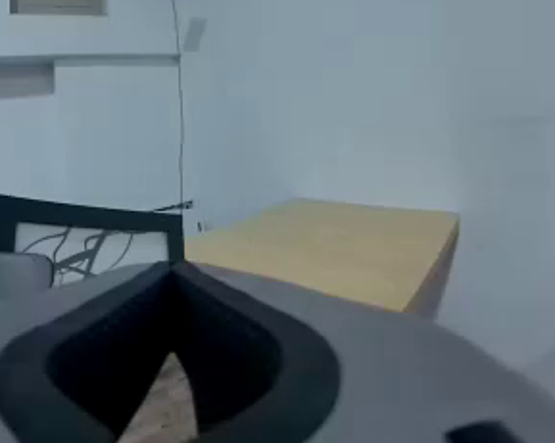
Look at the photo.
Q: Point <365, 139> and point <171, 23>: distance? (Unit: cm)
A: Measured point to point, point <365, 139> and point <171, 23> are 107.5 cm apart.
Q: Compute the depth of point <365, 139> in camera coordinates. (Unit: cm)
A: Looking through the camera, point <365, 139> is about 95.2 cm away.
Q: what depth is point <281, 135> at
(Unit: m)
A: Seen from the camera, point <281, 135> lies at a depth of 1.153 m.
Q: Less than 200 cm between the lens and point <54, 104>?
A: yes
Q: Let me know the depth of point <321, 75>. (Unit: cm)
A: The distance from the camera to point <321, 75> is 95.4 cm.
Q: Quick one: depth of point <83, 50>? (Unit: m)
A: From the lens, point <83, 50> is about 0.882 m away.
